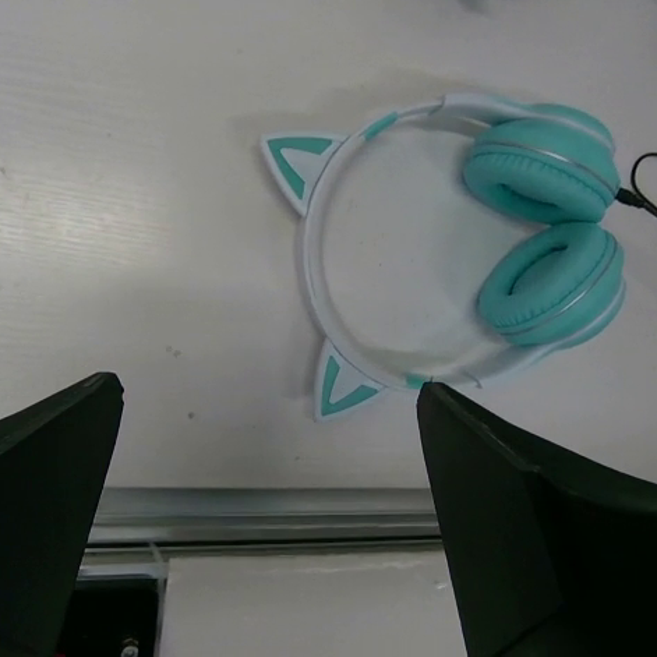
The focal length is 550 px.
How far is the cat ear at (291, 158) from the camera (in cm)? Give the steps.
Actual span ~ 3.8 cm
Edges: (261, 142), (320, 174)
Span in pixels = sqrt((320 - 261)**2 + (174 - 142)**2) = 67 px
Depth = focal length * actual span / span in pixels = 550 * 3.8 / 67 = 31.2 cm
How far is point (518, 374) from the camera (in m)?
0.39
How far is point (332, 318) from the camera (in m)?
0.34
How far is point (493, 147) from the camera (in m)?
0.32
